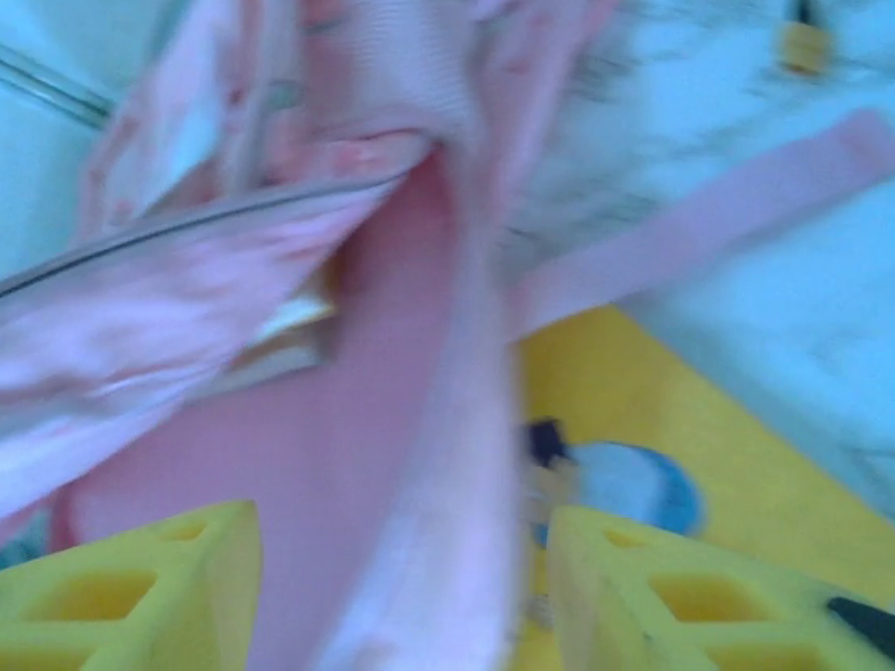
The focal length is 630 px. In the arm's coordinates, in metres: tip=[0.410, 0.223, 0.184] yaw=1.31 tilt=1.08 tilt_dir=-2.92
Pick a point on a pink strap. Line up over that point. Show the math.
Pink strap: pixel (801, 176)
Spot straight below the gripper: (729, 576)
Error right in the picture ≈ 0.054 m
Error up in the picture ≈ 0.127 m
Picture right, in the arm's axes = (cos(yaw), sin(yaw)) = (cos(1.31), sin(1.31)) = (0.258, 0.966)
Picture up, in the arm's axes = (-sin(yaw), cos(yaw)) = (-0.966, 0.258)
Move = error right · picture right + error up · picture up = 0.054 · (0.258, 0.966) + 0.127 · (-0.966, 0.258) = (-0.109, 0.085) m
New position = tip + move = (0.410, 0.223) + (-0.109, 0.085) = (0.301, 0.308) m
Length of the move = √((-0.109)² + 0.085²) = 0.138 m
Lined up to begin with (within 0.02 m)? 0.138 ≥ 0.02, so no
